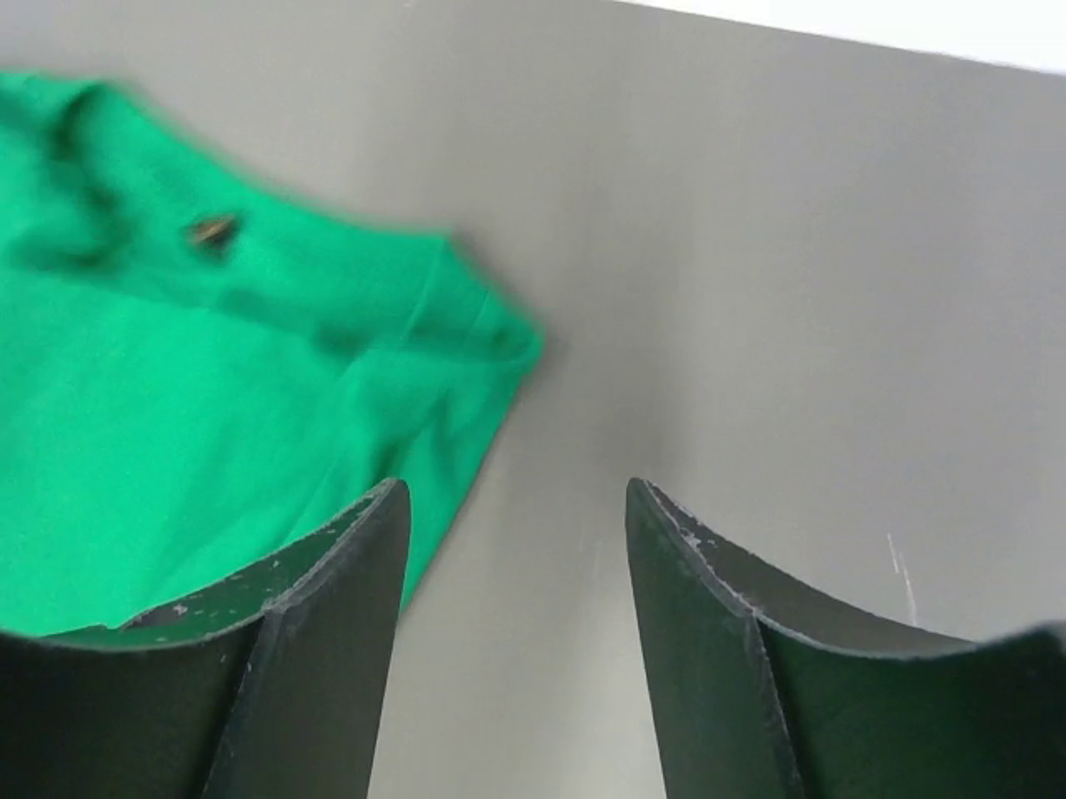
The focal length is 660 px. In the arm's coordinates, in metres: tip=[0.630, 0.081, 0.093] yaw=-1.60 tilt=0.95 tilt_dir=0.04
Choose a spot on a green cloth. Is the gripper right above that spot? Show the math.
Green cloth: pixel (184, 418)
Where the gripper would land: (539, 480)
Gap right in the image: about -0.118 m
Gap up in the image: about 0.020 m
Image right, in the arm's axes = (cos(yaw), sin(yaw)) = (cos(-1.60), sin(-1.60)) = (-0.029, -1.000)
Image up, in the arm's axes = (-sin(yaw), cos(yaw)) = (1.000, -0.029)
Move = gap right * image right + gap up * image up = -0.118 * (-0.029, -1.000) + 0.020 * (1.000, -0.029) = (0.023, 0.117) m
New position = tip + move = (0.630, 0.081) + (0.023, 0.117) = (0.653, 0.198) m
Length of the move = sqrt(0.023^2 + 0.117^2) = 0.119 m
Lined up (within 0.02 m)? 0.119 >= 0.02, so no
